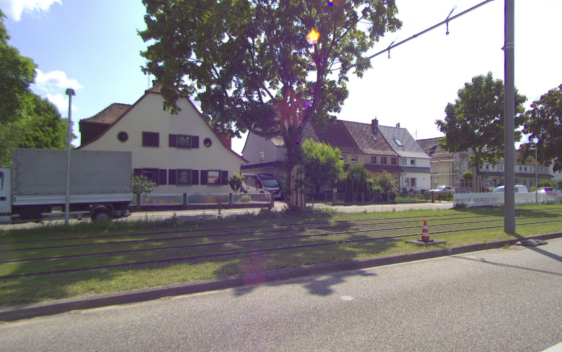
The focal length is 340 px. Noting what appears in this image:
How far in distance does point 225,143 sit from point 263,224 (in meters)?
20.4

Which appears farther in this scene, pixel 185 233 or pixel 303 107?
pixel 303 107

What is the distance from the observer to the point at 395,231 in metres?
11.2

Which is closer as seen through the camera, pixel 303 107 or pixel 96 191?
pixel 96 191

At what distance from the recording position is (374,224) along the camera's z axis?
13.2 m

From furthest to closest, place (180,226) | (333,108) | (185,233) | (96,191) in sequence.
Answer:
(333,108) > (96,191) > (180,226) > (185,233)

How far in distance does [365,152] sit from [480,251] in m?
37.1

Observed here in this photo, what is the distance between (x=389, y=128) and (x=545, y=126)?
2068 cm

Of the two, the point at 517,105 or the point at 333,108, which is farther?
the point at 517,105

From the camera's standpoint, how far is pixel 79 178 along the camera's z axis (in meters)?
12.8

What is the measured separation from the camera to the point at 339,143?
43.4 meters

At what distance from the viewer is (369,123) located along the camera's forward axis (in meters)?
50.5

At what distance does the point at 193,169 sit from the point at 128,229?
1779 cm

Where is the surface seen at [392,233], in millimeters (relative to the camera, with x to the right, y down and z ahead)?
(3523, 1736, 10810)

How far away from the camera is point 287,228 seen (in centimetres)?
1205

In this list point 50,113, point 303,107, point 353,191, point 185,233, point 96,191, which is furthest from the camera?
point 50,113

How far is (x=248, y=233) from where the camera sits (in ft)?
34.9

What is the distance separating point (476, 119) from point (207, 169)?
2140 centimetres

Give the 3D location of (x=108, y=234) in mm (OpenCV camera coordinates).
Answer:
(-5220, 1703, 10457)

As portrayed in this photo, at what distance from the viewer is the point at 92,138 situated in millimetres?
25172

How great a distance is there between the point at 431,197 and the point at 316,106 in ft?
70.8

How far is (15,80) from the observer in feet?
39.5

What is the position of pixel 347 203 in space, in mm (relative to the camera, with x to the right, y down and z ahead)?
(5488, 2151, 28092)
